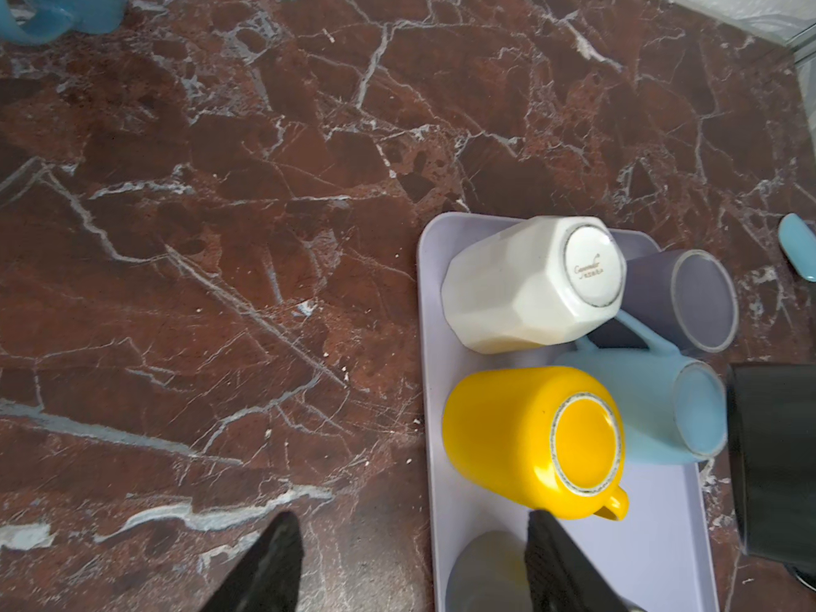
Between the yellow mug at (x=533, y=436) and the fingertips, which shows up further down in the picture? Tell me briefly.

In the picture, the fingertips appear further down.

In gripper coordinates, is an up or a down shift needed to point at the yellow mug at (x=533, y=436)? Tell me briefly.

Go down.

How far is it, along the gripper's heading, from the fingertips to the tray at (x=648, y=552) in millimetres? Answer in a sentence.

The fingertips would draw level with the tray at (x=648, y=552) after a forward move of 166 mm.

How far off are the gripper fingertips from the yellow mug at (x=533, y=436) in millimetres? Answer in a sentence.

The Euclidean distance from the gripper fingertips to the yellow mug at (x=533, y=436) is 145 mm.

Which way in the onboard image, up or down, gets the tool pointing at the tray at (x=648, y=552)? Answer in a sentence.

In this camera frame, the fingers aim at the tray at (x=648, y=552) once they move down.

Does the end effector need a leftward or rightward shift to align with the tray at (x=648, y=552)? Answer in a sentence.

Relative to the gripper, the tray at (x=648, y=552) is on the right.

